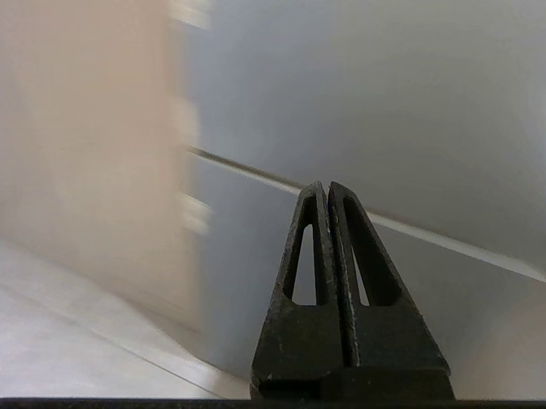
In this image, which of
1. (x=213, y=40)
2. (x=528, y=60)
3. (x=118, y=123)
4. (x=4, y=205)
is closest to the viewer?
(x=528, y=60)

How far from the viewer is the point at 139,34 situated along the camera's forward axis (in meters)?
0.676

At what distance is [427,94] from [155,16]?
47.5 centimetres

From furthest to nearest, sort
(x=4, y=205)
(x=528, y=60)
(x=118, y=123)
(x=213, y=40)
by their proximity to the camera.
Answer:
(x=4, y=205), (x=118, y=123), (x=213, y=40), (x=528, y=60)

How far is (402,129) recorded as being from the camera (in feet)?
1.585

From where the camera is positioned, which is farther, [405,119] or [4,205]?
[4,205]

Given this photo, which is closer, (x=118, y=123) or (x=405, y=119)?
(x=405, y=119)

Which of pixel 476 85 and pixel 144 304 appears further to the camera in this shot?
pixel 144 304

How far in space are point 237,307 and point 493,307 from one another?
0.559 m

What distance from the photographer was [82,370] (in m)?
1.136

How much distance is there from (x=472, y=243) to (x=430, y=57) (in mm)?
288

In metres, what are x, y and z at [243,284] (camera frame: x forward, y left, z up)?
(0.840, 0.063, -0.180)

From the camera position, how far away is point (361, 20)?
427mm

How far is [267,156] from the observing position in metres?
0.605

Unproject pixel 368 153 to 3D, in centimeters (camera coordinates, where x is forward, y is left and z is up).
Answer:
(52.4, -13.8, 7.4)

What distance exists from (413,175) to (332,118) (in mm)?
141

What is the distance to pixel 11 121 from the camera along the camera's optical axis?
3.221 feet

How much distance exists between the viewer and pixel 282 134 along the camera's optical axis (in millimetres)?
566

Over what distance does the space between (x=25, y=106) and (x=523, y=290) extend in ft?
3.641

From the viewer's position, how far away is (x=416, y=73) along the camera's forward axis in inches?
17.13

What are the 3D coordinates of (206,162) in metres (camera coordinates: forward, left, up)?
(0.668, 0.115, 0.075)

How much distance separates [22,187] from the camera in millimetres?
1167

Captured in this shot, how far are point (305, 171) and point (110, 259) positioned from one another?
2.852 ft
